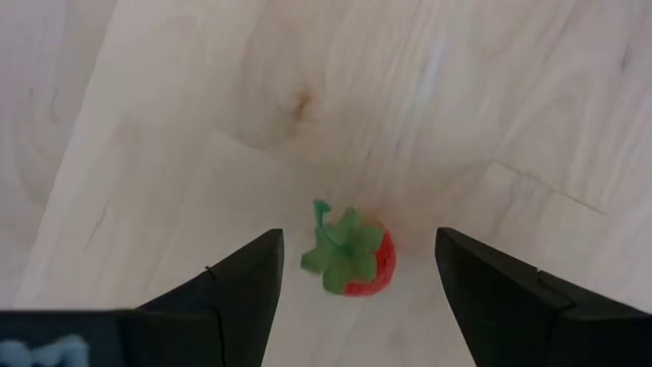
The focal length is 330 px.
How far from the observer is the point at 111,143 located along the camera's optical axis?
12.1cm

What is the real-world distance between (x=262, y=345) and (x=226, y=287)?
2.8 centimetres

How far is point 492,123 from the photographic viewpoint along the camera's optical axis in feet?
0.38

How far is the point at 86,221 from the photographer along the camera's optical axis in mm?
126

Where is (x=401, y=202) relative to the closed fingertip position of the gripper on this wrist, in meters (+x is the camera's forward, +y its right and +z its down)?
(0.011, 0.017, -0.012)

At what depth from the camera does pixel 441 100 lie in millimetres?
114

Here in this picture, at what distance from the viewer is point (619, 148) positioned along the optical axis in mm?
114

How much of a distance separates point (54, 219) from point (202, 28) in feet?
0.31

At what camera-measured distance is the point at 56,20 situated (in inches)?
4.56

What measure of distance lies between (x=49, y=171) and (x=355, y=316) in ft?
0.42

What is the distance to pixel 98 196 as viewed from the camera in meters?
0.12

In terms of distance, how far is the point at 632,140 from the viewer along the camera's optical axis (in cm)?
11.3

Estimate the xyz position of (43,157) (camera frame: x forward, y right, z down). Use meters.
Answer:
(0.123, -0.108, -0.010)

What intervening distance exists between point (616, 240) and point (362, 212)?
93 millimetres

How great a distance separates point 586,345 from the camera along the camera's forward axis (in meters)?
0.05

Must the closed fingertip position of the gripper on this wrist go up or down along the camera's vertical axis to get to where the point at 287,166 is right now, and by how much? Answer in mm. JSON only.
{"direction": "up", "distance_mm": 25}

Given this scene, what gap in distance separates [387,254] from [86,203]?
116 mm

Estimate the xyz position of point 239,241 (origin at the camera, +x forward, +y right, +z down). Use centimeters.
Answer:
(12.5, -3.3, 2.1)

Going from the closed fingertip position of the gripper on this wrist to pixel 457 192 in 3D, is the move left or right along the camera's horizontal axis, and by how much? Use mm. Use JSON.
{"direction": "right", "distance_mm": 37}

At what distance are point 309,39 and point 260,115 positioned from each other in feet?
0.10

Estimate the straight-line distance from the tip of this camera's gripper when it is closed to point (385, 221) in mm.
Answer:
17

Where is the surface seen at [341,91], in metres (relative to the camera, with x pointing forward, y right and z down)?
(0.115, 0.005, -0.033)
